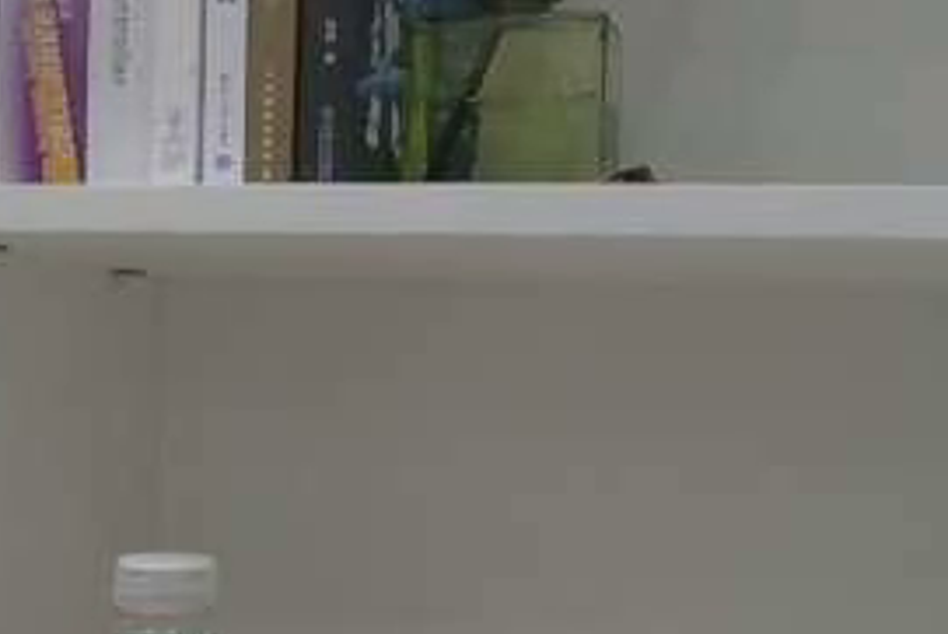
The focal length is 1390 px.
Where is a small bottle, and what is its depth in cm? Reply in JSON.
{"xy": [162, 590], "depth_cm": 52.6}
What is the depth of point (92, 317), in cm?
67.7
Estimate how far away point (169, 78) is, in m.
0.557
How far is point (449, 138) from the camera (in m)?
0.601
